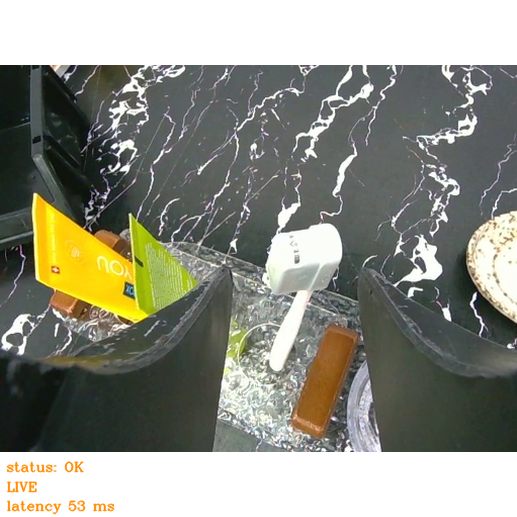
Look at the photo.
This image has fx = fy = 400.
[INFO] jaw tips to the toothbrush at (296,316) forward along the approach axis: 0.01 metres
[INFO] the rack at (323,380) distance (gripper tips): 0.09 metres
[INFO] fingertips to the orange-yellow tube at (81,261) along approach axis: 0.03 metres
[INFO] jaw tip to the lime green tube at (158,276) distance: 0.07 metres
